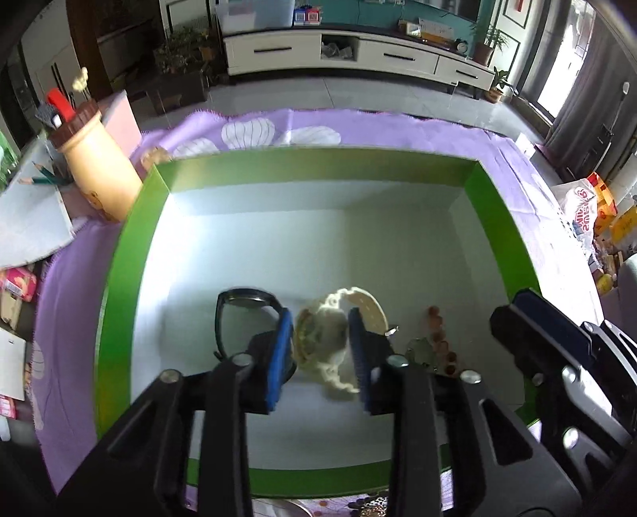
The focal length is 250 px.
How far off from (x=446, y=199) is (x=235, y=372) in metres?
0.232

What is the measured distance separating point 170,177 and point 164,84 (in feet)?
4.954

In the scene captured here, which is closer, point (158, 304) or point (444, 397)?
point (444, 397)

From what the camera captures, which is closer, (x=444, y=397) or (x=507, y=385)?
(x=444, y=397)

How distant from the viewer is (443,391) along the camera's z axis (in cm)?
6.5

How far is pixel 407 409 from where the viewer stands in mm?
54

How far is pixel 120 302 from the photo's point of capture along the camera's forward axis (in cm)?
11.5

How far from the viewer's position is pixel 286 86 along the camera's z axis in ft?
4.252

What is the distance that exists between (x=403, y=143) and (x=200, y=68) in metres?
1.471

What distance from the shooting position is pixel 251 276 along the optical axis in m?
0.191

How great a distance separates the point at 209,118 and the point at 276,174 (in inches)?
8.91

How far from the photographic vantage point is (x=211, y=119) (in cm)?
30.3

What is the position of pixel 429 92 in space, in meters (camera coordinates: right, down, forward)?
(0.832, -1.192, 1.407)

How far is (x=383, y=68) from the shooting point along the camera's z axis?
4.249 ft

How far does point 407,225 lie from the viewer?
220mm

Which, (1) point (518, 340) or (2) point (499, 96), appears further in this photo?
(2) point (499, 96)

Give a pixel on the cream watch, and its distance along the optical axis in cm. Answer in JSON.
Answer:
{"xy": [325, 338], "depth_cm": 13.1}

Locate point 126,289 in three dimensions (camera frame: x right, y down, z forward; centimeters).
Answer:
(-12.6, 2.5, 12.3)
